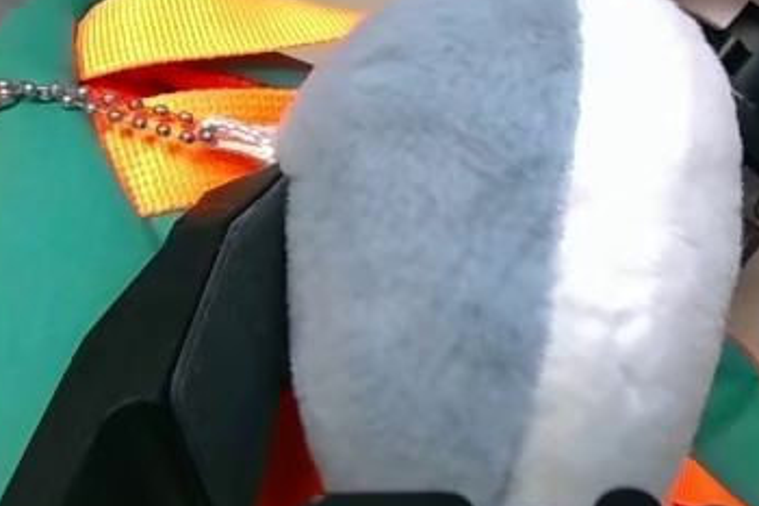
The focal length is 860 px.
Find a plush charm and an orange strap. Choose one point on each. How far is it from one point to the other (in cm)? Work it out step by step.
Plush charm: at (510, 157), depth ~ 10.0 cm
Orange strap: at (152, 27), depth ~ 16.3 cm
Difference across the image ~ 7.1 cm
Depth difference = 16.3 - 10.0 = 6.3 cm
Total distance = sqrt(difference across the image**2 + depth difference**2) = sqrt(7.1**2 + 6.3**2) = 9.5 cm
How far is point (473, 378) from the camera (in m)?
0.095
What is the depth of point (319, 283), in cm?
10.4
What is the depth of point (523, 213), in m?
0.098
